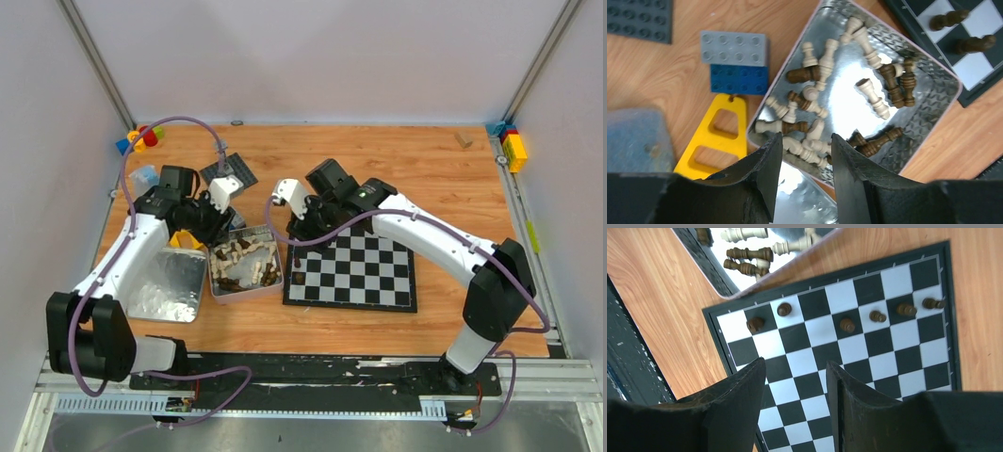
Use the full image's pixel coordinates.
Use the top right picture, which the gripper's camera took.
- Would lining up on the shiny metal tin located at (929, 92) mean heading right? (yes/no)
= Yes
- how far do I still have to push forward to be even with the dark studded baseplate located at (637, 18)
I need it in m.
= 0.138
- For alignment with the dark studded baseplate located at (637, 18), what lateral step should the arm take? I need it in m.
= 0.187 left
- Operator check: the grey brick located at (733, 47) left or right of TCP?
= left
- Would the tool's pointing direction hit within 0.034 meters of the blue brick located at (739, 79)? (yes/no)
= No
